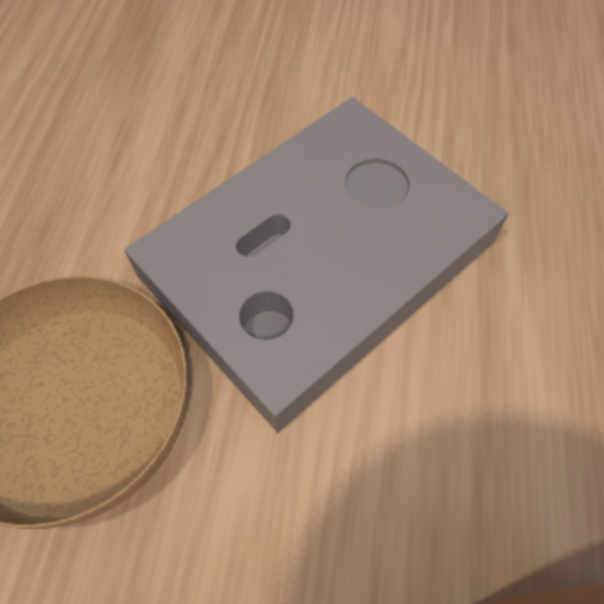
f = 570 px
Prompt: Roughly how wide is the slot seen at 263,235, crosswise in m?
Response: 0.014

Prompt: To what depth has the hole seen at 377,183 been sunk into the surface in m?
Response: 0.004

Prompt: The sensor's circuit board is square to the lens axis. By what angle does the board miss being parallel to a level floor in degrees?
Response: 28

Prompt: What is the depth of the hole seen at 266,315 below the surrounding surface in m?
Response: 0.022

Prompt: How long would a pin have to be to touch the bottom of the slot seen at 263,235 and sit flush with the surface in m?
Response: 0.019

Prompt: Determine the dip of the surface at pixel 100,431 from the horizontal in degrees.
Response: 0

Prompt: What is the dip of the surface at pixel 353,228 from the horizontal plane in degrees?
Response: 0

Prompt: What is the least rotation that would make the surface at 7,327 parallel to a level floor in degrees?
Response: 70

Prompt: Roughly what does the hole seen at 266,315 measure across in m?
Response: 0.028

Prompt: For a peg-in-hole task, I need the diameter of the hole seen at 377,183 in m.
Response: 0.037

